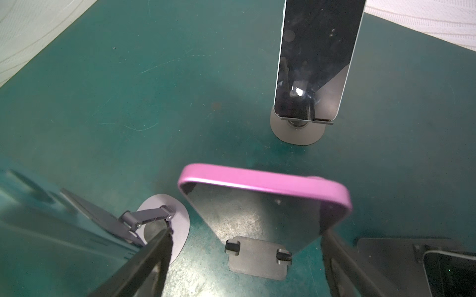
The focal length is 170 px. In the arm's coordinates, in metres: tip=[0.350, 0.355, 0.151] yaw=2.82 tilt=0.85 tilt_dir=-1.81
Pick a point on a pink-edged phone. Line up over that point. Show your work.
Pink-edged phone: at (280, 208)
Spot straight below the gripper: (254, 224)
Gap right in the picture ≈ 0.019 m
Gap up in the picture ≈ 0.014 m
Picture right, in the arm's axes = (cos(yaw), sin(yaw)) = (cos(2.82), sin(2.82)) = (-0.949, 0.316)
Picture up, in the arm's axes = (-sin(yaw), cos(yaw)) = (-0.316, -0.949)
Move = gap right × picture right + gap up × picture up = 0.019 × (-0.949, 0.316) + 0.014 × (-0.316, -0.949) = (-0.022, -0.007) m
Goal = tip + move = (0.350, 0.355) + (-0.022, -0.007) = (0.328, 0.348) m
Distance to move = √((-0.022)² + (-0.007)²) = 0.023 m
Lined up before moving (within 0.02 m)? 0.023 ≥ 0.02, so no
